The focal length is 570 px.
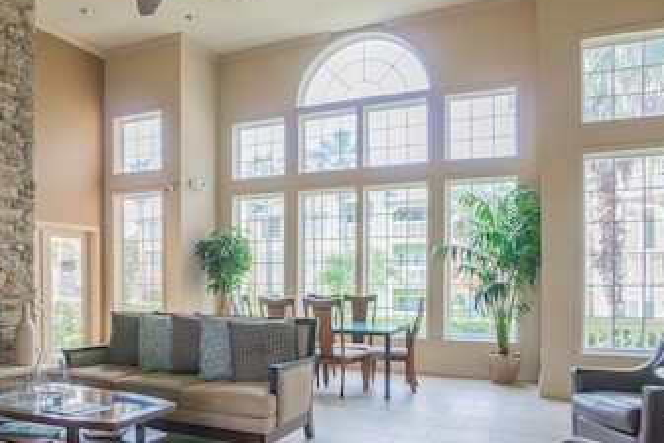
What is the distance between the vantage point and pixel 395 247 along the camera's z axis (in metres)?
8.00

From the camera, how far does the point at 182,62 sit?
8.21 meters

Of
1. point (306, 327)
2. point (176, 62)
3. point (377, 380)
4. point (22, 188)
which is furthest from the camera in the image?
point (176, 62)

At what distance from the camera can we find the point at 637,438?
3401 mm

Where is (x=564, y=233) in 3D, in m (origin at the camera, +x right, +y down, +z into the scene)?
(2.39, 0.18, 6.53)

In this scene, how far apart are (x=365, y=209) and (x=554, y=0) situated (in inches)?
123

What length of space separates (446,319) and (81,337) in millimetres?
5105

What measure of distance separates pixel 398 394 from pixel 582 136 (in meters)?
3.33

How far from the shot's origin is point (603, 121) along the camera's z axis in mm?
6681

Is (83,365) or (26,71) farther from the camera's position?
(26,71)

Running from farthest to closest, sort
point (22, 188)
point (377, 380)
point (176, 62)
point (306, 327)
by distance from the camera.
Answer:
point (176, 62)
point (377, 380)
point (22, 188)
point (306, 327)

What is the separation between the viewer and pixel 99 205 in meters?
8.26

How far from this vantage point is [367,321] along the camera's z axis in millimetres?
7163

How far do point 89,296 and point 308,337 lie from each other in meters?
4.91

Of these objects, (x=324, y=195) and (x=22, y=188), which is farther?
(x=324, y=195)

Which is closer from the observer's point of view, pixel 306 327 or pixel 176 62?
pixel 306 327

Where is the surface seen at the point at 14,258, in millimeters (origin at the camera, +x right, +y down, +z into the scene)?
(-3444, 391, 5679)

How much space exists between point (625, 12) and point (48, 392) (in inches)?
259

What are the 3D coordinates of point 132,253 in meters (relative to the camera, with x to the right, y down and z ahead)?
(-3.06, 0.48, 8.33)

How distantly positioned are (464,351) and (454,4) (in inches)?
172

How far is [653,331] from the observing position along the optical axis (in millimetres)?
6428

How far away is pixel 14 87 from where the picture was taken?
5.91m

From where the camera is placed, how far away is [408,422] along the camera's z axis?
4919mm
